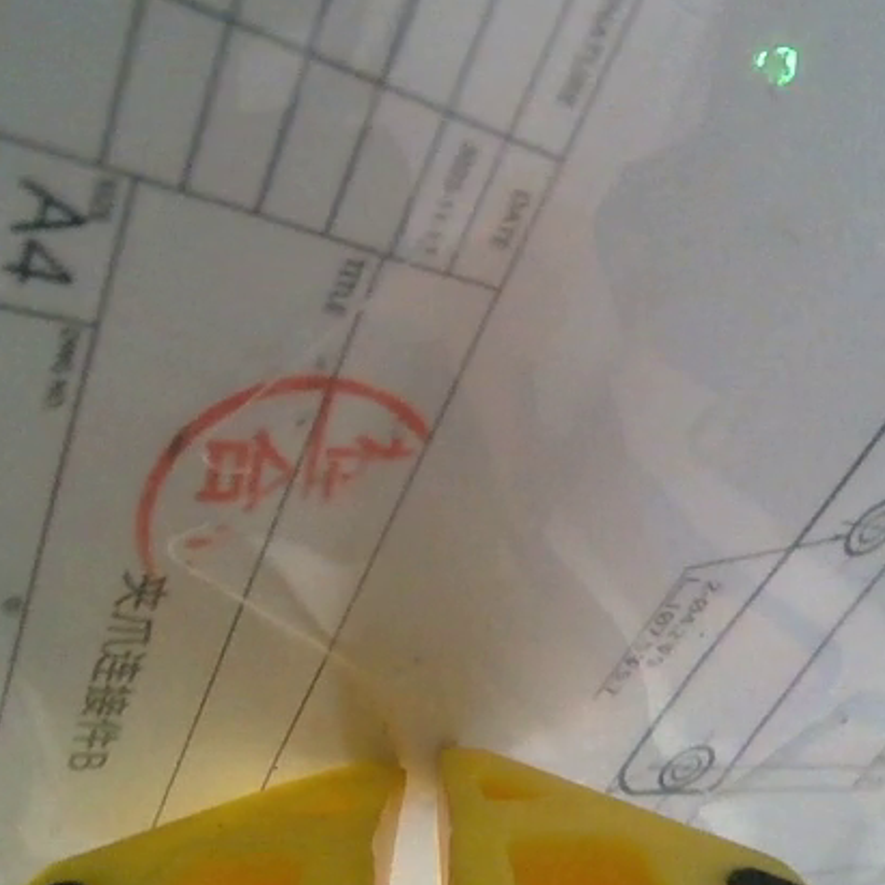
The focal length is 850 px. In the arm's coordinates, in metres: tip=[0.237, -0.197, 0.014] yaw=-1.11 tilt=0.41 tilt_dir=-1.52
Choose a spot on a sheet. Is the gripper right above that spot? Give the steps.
Sheet: pixel (349, 388)
Where the gripper would land: (404, 787)
Offset right in the image ≈ -0.005 m
Offset up in the image ≈ 0.051 m
Image right, in the arm's axes = (cos(yaw), sin(yaw)) = (cos(-1.11), sin(-1.11)) = (0.445, -0.896)
Image up, in the arm's axes = (-sin(yaw), cos(yaw)) = (0.896, 0.445)
Move = offset right × image right + offset up × image up = -0.005 × (0.445, -0.896) + 0.051 × (0.896, 0.445) = (0.043, 0.027) m
New position = tip + move = (0.237, -0.197) + (0.043, 0.027) = (0.280, -0.170) m
Length of the move = √(0.043² + 0.027²) = 0.051 m
Lined up (within 0.02 m)? 0.051 ≥ 0.02, so no
